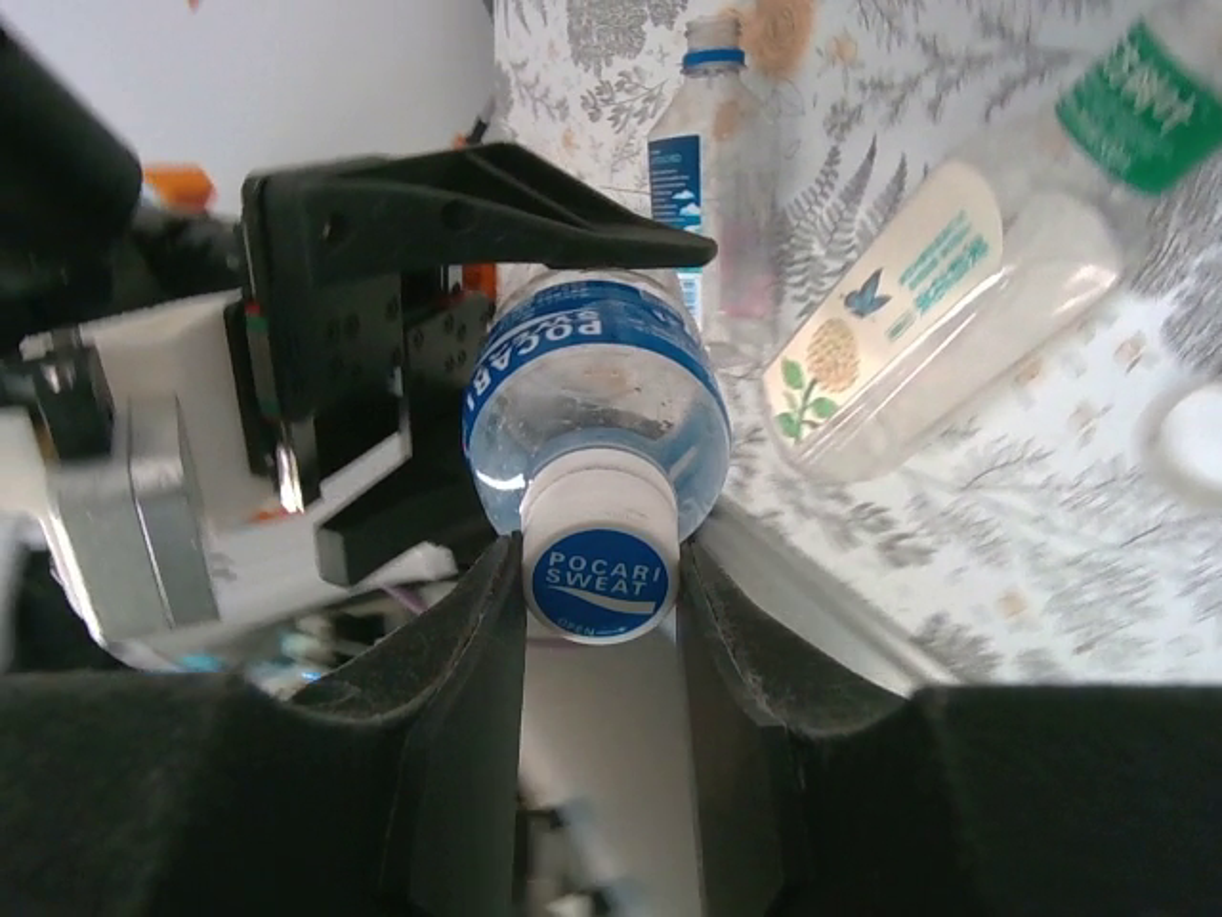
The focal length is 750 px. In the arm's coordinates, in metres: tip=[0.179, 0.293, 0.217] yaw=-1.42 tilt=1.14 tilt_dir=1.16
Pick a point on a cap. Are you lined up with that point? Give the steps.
Cap: at (598, 574)
Where the gripper would land if lowered straight down: (1168, 410)
Error right in the image: about 0.024 m, after correcting for the viewing angle (in raw pixels, the point is left of the landing spot)
Error up in the image: about 0.012 m, after correcting for the viewing angle (in raw pixels, the point is below the landing spot)
Image right, in the arm's axes = (cos(yaw), sin(yaw)) = (cos(-1.42), sin(-1.42)) = (0.150, -0.989)
Image up, in the arm's axes = (-sin(yaw), cos(yaw)) = (0.989, 0.150)
Move = error right * image right + error up * image up = 0.024 * (0.150, -0.989) + 0.012 * (0.989, 0.150) = (0.015, -0.022) m
New position = tip + move = (0.179, 0.293) + (0.015, -0.022) = (0.194, 0.271) m
Distance to move = sqrt(0.015^2 + (-0.022)^2) = 0.027 m
Lined up (within 0.02 m)? 0.027 >= 0.02, so no
